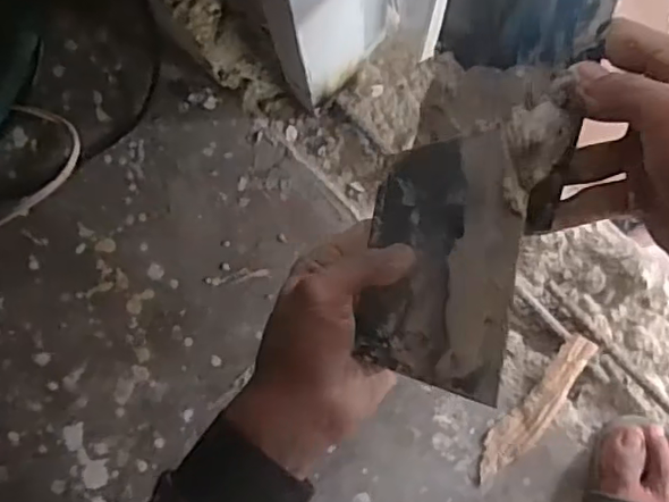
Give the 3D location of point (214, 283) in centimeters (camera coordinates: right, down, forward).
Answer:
(-10.7, 2.9, 60.2)

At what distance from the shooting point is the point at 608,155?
344 mm

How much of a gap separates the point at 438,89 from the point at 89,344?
1.313 ft

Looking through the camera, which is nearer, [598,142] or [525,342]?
[598,142]

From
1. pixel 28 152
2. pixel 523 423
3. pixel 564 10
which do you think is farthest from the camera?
pixel 28 152

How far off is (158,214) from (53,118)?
134 millimetres

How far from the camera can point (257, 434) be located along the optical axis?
1.174 ft

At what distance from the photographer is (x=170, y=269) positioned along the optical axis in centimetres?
60.8

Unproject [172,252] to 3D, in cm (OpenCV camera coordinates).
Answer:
(-14.6, 0.2, 60.9)

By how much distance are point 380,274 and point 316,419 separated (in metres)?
0.086

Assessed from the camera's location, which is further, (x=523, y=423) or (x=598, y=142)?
(x=523, y=423)

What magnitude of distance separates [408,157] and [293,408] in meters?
0.161

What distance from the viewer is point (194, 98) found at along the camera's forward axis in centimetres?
60.7

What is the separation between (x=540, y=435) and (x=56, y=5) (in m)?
0.588

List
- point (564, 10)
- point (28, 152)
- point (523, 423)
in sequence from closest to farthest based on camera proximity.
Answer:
point (564, 10)
point (523, 423)
point (28, 152)

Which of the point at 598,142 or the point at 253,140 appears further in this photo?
the point at 253,140

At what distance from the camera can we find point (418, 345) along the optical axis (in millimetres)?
360

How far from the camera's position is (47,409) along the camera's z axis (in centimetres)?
60.2

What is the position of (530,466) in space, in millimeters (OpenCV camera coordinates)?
(167, 183, 574)

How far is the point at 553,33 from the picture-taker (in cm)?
34.9

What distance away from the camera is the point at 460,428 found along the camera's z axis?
57.7 cm

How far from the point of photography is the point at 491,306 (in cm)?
34.1

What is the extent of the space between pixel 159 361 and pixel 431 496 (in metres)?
0.265
